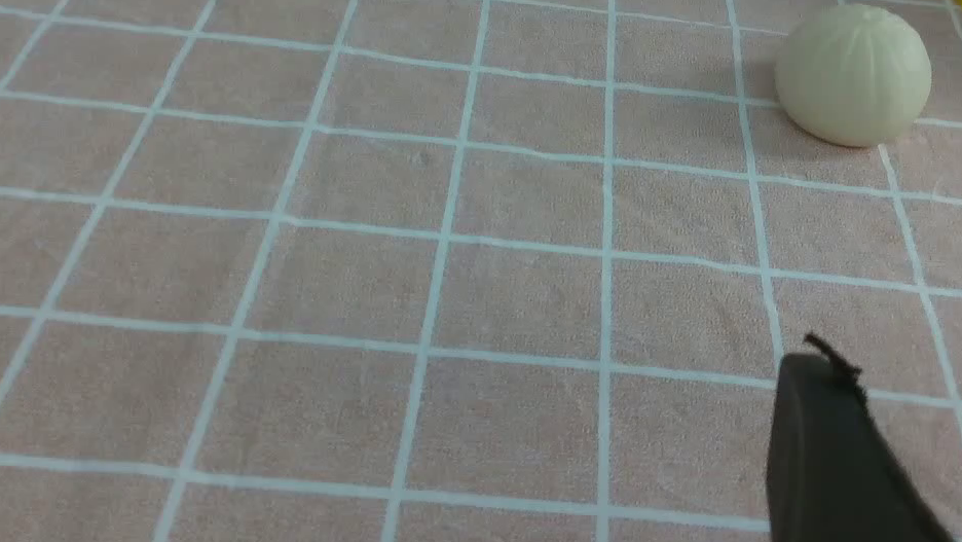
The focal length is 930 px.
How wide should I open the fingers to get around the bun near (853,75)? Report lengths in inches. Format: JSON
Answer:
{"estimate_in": 2}
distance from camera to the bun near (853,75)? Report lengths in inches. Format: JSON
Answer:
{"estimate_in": 12}
